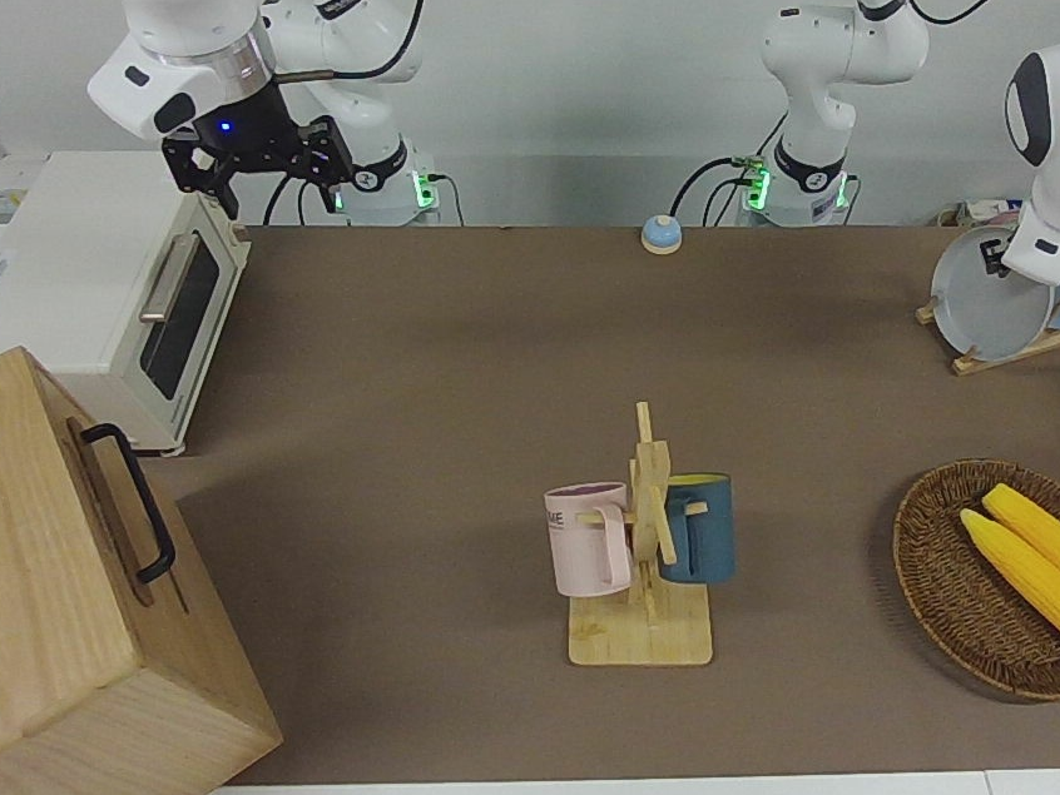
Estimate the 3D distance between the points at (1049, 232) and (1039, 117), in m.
0.13
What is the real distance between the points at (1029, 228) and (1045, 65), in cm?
16.5
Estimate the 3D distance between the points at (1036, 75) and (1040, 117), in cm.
4.0
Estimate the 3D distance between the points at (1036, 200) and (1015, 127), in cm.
8.1
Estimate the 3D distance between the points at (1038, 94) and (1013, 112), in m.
0.04
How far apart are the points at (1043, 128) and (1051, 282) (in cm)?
16.9
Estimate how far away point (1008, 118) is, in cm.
79.7
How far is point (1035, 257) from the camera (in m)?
0.81
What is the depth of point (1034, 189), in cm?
80.0
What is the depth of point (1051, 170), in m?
0.74
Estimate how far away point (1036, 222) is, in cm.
81.0
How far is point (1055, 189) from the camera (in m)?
0.74
